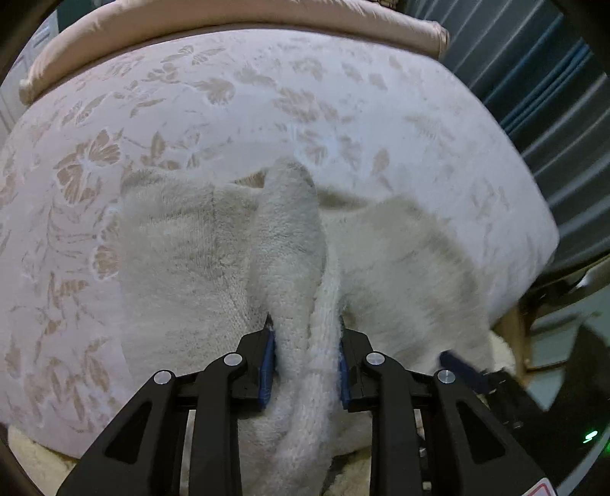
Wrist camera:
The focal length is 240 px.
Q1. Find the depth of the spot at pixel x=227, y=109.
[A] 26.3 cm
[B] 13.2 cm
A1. [A]

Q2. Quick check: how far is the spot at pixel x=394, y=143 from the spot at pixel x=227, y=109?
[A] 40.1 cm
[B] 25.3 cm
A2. [B]

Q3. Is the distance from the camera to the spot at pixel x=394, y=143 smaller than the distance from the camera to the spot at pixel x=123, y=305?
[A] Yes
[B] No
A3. [B]

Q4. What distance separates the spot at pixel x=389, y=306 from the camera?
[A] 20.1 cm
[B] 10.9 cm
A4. [A]

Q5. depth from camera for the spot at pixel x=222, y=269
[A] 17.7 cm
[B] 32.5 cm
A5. [A]

